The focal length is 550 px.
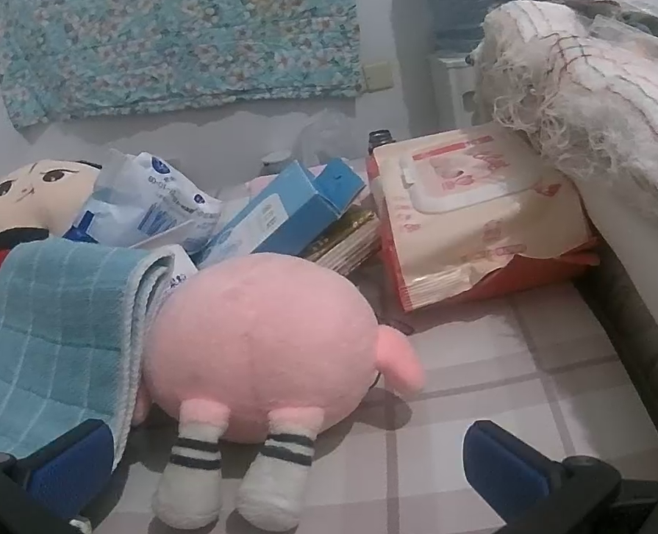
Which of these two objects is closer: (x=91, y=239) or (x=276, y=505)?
(x=276, y=505)

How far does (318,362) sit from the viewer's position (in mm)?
218

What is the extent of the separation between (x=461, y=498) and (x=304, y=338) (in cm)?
8.9

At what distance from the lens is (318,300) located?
0.23m

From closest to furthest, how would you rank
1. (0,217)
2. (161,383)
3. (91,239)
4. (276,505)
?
(276,505) < (161,383) < (91,239) < (0,217)

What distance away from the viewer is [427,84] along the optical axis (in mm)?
1666

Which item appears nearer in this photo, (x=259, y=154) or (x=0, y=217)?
(x=0, y=217)

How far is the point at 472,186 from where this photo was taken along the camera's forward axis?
32.2cm

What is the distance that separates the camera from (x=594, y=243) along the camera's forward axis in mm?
281

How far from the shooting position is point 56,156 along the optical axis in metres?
1.77

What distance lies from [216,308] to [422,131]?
1609mm

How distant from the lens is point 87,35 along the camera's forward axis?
1.57m

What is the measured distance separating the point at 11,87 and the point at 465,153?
1.82 metres

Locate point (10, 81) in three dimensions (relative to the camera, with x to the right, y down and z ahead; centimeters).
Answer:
(-108.4, -67.0, 162.7)

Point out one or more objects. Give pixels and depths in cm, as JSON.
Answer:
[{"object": "light-blue checked towel", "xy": [59, 340], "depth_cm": 26.0}, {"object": "pink plush pig", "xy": [265, 347], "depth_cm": 21.8}]

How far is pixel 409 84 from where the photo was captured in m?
1.68

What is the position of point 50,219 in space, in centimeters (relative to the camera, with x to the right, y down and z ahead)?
(-21.3, -4.0, 38.9)

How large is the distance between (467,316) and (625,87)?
0.15 metres
